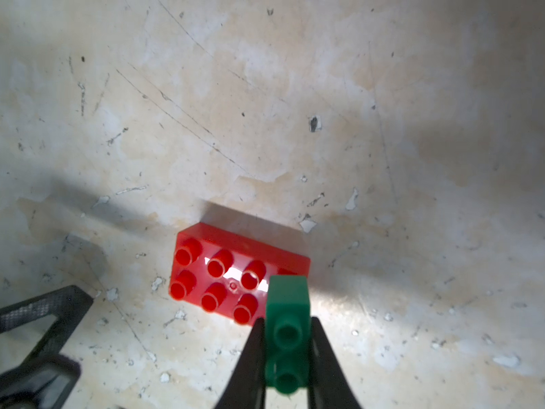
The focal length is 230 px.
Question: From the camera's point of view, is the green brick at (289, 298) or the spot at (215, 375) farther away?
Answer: spot at (215, 375)

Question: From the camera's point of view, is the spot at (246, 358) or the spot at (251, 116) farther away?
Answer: spot at (251, 116)

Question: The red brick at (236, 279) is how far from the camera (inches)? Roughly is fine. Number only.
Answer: 4

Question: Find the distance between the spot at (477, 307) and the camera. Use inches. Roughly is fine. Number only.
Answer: 4

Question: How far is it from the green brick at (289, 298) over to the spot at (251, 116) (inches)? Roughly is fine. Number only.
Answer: 3

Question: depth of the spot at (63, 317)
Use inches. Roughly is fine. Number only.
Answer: 5

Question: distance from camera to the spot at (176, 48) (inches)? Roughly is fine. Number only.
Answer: 4

